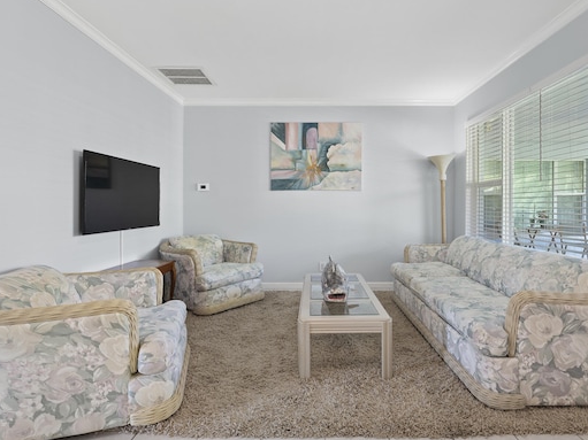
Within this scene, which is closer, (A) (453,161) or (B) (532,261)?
(B) (532,261)

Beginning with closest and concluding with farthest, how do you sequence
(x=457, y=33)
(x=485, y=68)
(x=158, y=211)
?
(x=457, y=33) → (x=485, y=68) → (x=158, y=211)

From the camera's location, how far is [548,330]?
6.19ft

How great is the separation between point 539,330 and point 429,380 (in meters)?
0.74

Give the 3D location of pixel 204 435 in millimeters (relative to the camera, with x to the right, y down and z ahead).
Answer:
(-444, 1084, 1854)

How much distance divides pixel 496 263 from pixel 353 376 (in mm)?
1620

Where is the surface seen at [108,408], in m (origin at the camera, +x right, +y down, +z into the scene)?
(-0.91, 0.93, 1.86)

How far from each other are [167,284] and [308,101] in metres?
2.79

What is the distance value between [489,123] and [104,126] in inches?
151

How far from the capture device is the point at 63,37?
2.71 metres

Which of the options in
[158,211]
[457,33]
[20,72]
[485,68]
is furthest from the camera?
[158,211]

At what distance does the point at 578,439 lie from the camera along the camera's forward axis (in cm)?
168

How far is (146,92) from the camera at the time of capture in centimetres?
391

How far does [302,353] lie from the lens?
235 centimetres

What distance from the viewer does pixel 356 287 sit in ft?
10.2

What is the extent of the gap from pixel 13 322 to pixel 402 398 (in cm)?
202

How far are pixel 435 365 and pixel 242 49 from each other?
3.05 meters

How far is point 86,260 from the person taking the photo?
305cm

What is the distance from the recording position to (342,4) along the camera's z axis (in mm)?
2431

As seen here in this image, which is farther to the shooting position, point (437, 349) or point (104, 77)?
point (104, 77)

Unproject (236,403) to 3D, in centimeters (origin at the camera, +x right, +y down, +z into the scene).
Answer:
(-32, 106, 211)

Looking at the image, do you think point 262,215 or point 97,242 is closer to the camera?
point 97,242

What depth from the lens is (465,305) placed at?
2426 mm
